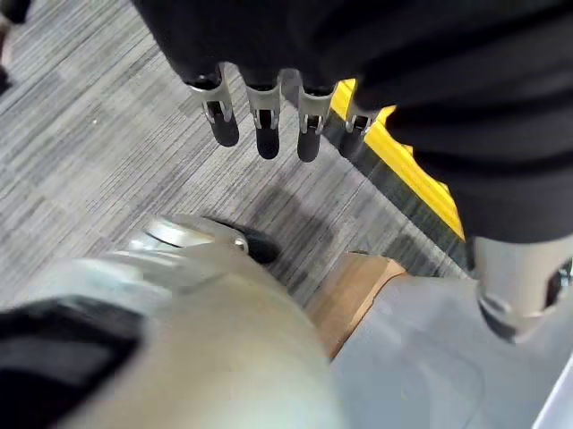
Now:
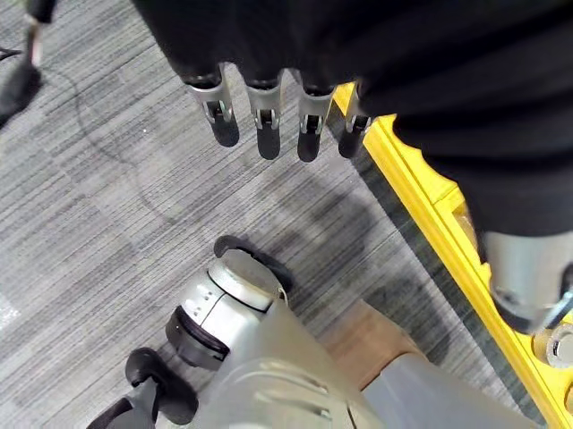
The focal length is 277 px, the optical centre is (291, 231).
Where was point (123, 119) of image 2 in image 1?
[70, 114]
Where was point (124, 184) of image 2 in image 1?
[84, 179]
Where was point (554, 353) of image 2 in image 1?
hidden
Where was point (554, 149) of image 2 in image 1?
on the gripper
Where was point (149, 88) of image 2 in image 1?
[91, 79]
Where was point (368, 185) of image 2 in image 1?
[330, 140]
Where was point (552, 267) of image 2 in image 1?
on the gripper
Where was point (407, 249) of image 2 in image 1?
[381, 195]
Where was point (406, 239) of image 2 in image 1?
[378, 186]
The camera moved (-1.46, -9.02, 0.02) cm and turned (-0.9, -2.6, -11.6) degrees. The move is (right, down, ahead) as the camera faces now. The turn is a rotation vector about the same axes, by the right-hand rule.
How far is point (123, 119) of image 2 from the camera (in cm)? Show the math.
In image 1: (70, 114)
Lens distortion: small
Corrected for the turn = (70, 114) rotated by (0.9, 2.6, 11.6) degrees = (116, 73)
Disparity in y = 73 - 119 = -46 px
Pixels from centre = 73 - 231 = -158 px
Depth = (focal length * move down - pixels from centre * move ahead) / disparity = (277 * (-9.02) - (-158) * 0.02) / (-46) = (-2498.54 - (-3.16)) / (-46) = -2495.38 / (-46) = 54.2 cm
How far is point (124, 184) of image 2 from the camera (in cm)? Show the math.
In image 1: (84, 179)
Lens distortion: small
Corrected for the turn = (84, 179) rotated by (0.9, 2.6, 11.6) degrees = (117, 138)
Disparity in y = 138 - 184 = -46 px
Pixels from centre = 138 - 231 = -93 px
Depth = (focal length * move down - pixels from centre * move ahead) / disparity = (277 * (-9.02) - (-93) * 0.02) / (-46) = (-2498.54 - (-1.86)) / (-46) = -2496.68 / (-46) = 54.3 cm
